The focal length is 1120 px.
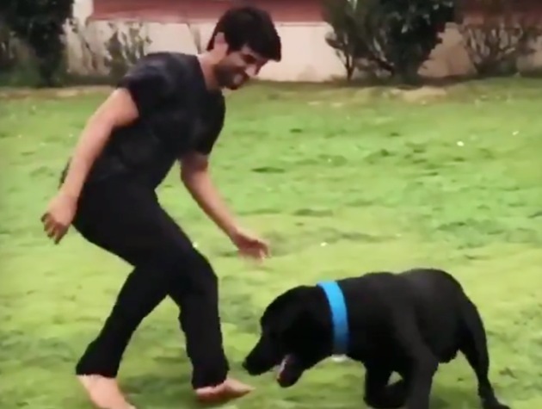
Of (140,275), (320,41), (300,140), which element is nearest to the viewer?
(140,275)

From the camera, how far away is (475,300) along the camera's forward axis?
146 inches

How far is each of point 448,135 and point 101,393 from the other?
4.37 metres

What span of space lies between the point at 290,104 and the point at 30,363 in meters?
5.50

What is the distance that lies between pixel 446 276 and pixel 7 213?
9.79 ft

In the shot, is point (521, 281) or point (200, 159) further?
point (521, 281)

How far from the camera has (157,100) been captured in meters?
2.88

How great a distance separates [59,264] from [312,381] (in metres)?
1.66

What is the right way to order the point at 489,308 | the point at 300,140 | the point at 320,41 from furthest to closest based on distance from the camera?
1. the point at 320,41
2. the point at 300,140
3. the point at 489,308

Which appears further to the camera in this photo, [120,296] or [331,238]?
[331,238]

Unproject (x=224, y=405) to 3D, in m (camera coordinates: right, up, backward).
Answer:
(-0.12, -0.51, -2.86)

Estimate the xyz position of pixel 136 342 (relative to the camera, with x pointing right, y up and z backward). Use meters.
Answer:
(-0.42, -0.43, -3.47)

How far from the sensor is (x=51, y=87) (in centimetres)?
1020

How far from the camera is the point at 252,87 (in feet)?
31.4

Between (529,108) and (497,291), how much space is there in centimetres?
411

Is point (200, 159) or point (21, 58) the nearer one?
point (200, 159)

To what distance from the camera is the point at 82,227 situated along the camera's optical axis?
290 cm

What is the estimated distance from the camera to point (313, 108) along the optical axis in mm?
8281

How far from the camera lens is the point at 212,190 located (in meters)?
3.17

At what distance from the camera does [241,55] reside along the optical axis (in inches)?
114

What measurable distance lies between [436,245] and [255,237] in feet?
4.98

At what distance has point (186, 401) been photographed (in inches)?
115

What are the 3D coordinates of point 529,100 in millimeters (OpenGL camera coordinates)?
(1877, 756, -8102)
